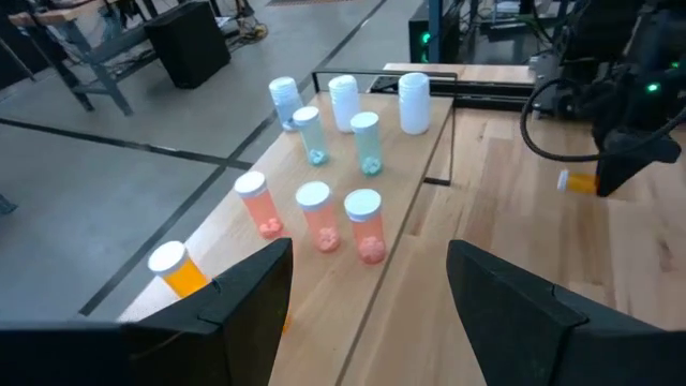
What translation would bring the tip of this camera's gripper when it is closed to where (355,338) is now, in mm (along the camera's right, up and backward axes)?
(-3, -82, -136)

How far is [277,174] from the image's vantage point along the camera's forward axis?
395mm

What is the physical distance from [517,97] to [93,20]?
3.520 m

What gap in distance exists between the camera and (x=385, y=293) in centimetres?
42.6

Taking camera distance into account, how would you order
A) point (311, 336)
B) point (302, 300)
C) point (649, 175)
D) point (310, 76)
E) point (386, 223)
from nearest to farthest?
point (311, 336) < point (302, 300) < point (386, 223) < point (649, 175) < point (310, 76)

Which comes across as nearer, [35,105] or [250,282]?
[250,282]

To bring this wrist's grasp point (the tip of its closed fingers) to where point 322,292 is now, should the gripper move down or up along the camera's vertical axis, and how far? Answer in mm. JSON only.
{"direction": "down", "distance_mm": 57}

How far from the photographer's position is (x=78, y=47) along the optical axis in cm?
271.9

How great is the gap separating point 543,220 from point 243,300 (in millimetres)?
486

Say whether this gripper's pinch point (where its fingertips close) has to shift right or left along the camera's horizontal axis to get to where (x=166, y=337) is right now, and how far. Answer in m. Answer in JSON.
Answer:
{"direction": "left", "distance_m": 0.031}

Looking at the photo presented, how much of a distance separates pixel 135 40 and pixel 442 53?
2739mm

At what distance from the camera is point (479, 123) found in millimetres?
634

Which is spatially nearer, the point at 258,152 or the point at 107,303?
the point at 107,303

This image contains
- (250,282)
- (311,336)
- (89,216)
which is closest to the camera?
(250,282)

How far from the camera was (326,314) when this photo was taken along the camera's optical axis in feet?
0.855

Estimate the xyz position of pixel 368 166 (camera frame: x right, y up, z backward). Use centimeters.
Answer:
(2.4, 3.0, -35.7)

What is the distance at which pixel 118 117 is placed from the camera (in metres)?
3.043

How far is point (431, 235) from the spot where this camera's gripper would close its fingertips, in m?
0.384

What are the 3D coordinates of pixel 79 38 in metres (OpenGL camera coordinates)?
(-2.091, 1.244, -2.706)

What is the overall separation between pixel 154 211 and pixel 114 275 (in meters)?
0.436

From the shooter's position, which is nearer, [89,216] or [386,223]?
[386,223]

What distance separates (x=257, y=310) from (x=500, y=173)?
536 mm

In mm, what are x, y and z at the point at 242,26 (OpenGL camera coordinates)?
(-1165, 1930, -3928)

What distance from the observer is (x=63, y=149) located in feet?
9.144

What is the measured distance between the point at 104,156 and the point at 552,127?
2.968m

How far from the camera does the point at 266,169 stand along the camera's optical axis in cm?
40.4

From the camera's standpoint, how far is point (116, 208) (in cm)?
210.8
